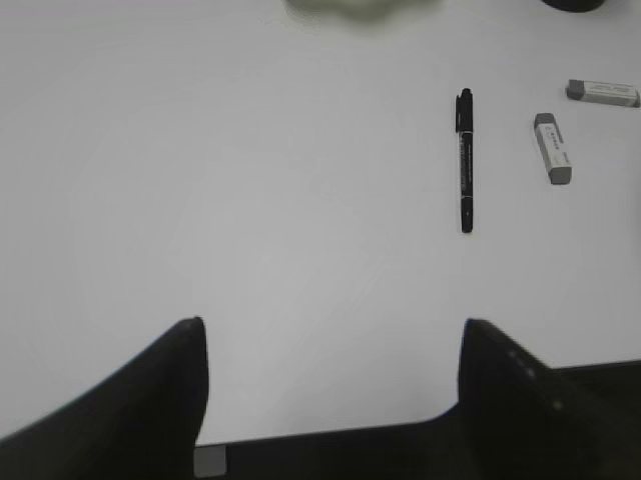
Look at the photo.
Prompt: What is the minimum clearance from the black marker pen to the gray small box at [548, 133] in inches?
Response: 2.0 inches

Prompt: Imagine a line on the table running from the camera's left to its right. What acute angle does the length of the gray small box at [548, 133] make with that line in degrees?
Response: 86°

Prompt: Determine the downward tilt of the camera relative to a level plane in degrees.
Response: 64°

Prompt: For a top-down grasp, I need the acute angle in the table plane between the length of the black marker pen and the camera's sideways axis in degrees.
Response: 83°

